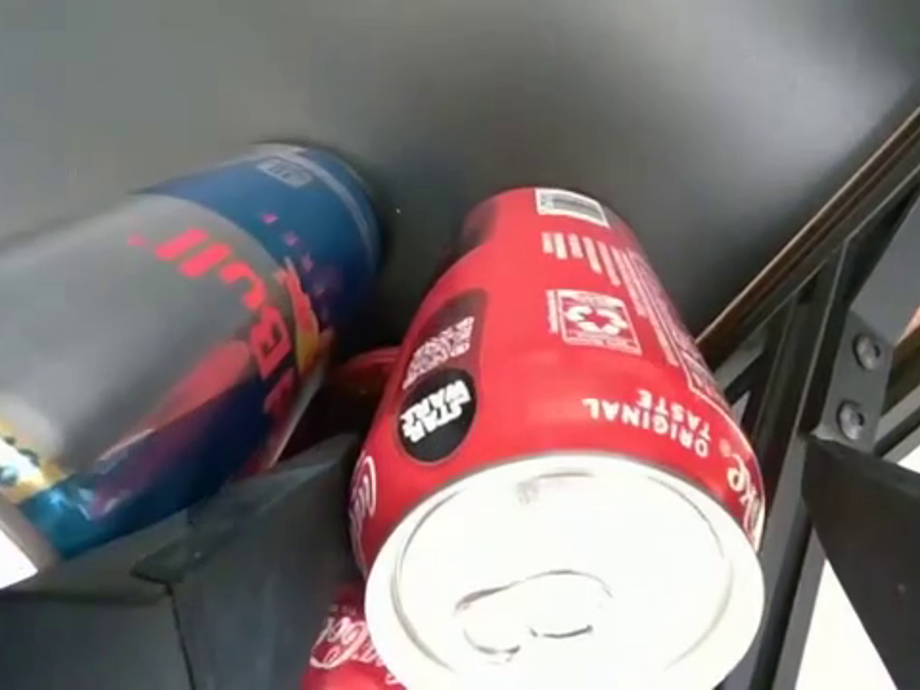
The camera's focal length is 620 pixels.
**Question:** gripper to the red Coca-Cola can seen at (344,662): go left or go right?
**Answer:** left

